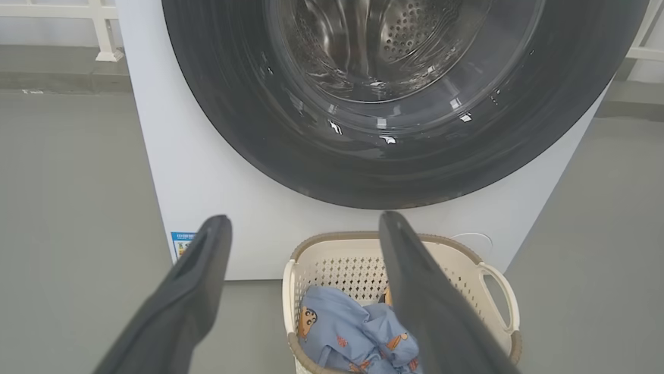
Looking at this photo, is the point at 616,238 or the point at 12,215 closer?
the point at 12,215

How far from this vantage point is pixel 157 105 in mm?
402

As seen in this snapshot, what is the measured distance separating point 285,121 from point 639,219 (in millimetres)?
912

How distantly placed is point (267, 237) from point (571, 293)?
21.50 inches

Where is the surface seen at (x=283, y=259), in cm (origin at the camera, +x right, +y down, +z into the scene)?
(-7.4, 11.2, 58.9)

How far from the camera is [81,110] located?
3.314ft

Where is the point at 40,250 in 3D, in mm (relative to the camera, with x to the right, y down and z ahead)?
(-500, 111, 624)

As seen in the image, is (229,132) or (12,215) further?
(12,215)

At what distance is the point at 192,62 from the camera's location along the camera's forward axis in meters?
0.348

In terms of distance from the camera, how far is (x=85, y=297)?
1.872ft

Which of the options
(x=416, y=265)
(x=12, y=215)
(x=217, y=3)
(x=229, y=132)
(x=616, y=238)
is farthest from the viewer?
(x=616, y=238)

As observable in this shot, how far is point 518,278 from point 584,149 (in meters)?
0.668

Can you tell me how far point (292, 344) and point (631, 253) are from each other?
75.9 centimetres

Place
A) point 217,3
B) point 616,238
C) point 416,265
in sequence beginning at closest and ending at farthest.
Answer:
point 416,265
point 217,3
point 616,238

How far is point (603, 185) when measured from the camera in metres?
0.988

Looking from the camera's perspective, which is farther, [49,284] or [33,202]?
[33,202]

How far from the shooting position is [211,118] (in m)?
0.393

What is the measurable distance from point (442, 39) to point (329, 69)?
0.144 m

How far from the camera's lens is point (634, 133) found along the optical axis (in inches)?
49.76

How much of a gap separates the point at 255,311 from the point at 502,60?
490 millimetres

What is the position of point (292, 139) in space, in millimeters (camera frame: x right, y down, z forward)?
(-44, -54, 421)

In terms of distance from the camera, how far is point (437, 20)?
444 mm

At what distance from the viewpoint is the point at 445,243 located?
579mm
